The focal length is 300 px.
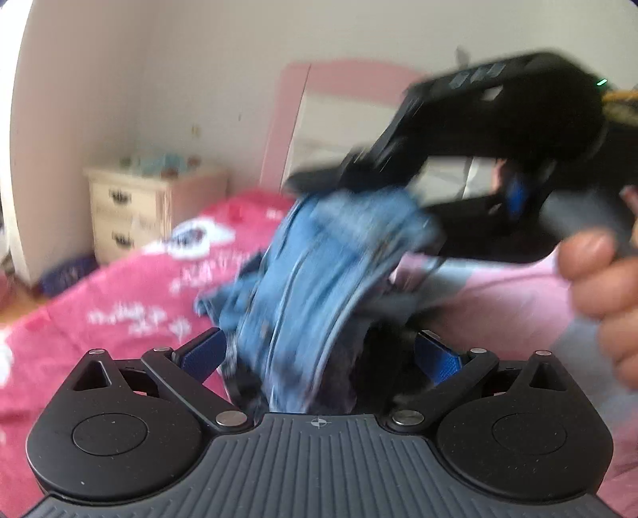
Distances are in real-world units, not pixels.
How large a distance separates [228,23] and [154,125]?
2.049ft

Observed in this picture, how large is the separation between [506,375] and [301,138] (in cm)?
105.2

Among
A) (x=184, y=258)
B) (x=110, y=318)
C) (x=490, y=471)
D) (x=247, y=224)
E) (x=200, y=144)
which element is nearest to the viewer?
(x=490, y=471)

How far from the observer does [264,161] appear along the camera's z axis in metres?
1.067

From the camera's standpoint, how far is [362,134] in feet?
3.139

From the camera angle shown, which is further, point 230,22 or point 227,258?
point 230,22

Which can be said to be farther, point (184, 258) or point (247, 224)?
point (247, 224)

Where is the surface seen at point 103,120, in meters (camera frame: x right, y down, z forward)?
(-1.042, -0.670, 1.023)

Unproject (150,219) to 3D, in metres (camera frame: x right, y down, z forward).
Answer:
(-0.612, -0.150, 0.940)

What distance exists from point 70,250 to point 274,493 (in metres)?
1.550

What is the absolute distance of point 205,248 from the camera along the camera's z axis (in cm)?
63.1

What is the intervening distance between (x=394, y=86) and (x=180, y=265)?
34.26 inches

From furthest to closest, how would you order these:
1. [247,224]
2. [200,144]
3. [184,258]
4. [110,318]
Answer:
[200,144]
[247,224]
[184,258]
[110,318]

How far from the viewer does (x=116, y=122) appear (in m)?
1.105

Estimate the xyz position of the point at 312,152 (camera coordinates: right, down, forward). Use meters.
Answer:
(-0.034, -0.386, 1.017)

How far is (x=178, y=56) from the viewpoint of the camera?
3.456 ft

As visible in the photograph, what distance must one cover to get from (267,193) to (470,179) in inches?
27.27

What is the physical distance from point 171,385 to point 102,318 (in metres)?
0.438

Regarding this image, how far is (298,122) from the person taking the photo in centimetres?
99.2

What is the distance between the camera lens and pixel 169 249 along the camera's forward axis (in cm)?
60.2

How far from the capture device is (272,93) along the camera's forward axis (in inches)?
41.02

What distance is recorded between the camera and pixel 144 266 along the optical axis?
0.527 metres

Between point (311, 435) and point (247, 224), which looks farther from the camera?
point (247, 224)
